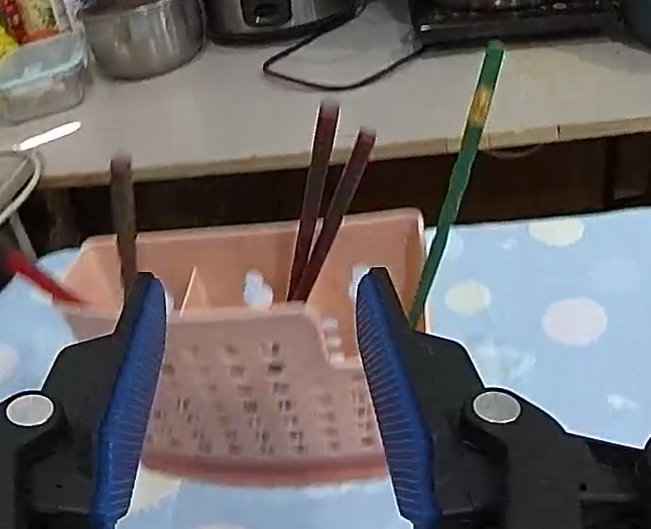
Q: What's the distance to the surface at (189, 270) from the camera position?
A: 34.3cm
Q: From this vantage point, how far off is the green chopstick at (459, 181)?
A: 29.3cm
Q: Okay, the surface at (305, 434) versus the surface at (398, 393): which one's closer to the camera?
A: The surface at (398, 393)
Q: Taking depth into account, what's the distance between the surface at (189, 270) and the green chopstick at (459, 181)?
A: 15.4cm
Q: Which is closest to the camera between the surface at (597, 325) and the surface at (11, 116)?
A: The surface at (597, 325)
